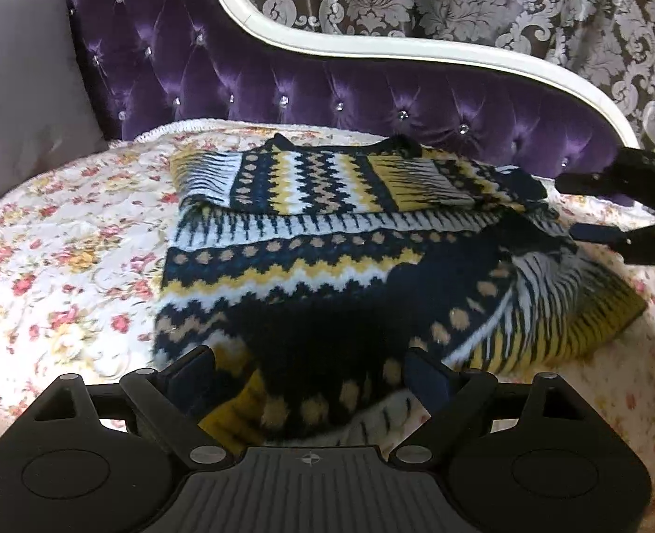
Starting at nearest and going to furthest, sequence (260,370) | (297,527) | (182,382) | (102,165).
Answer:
(297,527), (182,382), (260,370), (102,165)

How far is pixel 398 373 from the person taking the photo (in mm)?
143

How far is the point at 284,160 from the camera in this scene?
342 millimetres

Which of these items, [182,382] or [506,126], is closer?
[182,382]

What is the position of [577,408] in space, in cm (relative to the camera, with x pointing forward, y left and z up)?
(6.9, -6.7, -3.7)

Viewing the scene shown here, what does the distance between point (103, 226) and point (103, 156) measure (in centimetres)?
19.8

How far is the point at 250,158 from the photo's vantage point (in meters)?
0.343

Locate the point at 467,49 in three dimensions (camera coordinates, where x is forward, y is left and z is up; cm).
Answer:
(42.1, -21.7, 32.7)

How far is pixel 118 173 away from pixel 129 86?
0.841 ft

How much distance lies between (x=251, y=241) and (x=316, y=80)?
0.355 m

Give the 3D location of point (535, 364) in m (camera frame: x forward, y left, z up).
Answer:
(0.164, -0.117, -0.054)

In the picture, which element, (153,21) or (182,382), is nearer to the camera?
(182,382)

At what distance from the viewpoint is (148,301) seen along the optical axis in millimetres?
196

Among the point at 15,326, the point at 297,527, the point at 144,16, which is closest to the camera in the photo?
the point at 297,527

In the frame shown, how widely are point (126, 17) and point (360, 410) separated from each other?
64.4 centimetres

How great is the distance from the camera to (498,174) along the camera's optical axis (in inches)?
15.55

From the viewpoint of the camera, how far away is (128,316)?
0.187 metres

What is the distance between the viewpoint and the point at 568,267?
20.6 cm

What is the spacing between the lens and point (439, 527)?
0.041 metres

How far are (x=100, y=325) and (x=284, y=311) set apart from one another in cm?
11.9

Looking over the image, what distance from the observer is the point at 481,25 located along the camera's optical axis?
398mm

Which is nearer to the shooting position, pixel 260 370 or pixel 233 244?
pixel 260 370

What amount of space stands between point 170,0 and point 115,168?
1.090 ft
